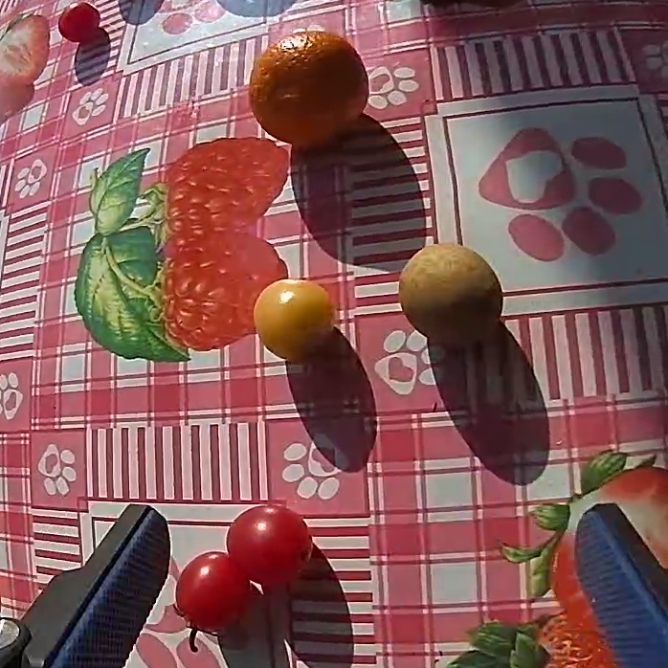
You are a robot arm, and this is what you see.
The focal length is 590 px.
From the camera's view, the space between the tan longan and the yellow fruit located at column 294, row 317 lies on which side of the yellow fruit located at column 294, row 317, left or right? Right
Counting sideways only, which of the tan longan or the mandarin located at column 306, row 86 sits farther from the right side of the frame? The mandarin
